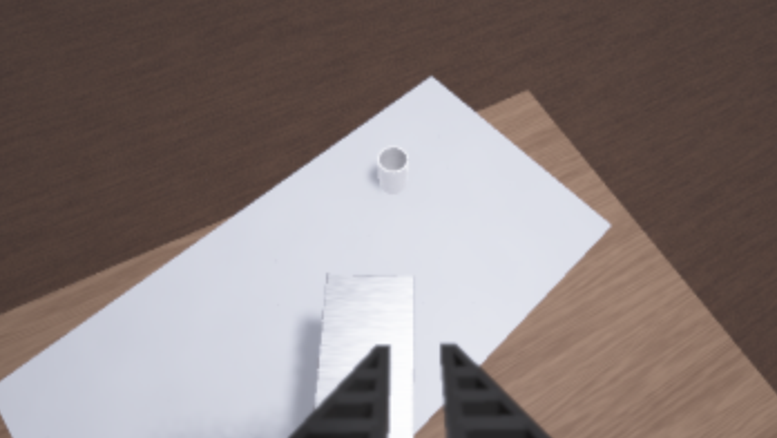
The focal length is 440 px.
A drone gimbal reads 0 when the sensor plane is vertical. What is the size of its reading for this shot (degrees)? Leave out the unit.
65
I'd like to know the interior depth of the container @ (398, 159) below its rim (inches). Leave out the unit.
2.0
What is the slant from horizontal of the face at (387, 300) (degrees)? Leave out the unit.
0
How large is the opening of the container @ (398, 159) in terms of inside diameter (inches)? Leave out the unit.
1.3
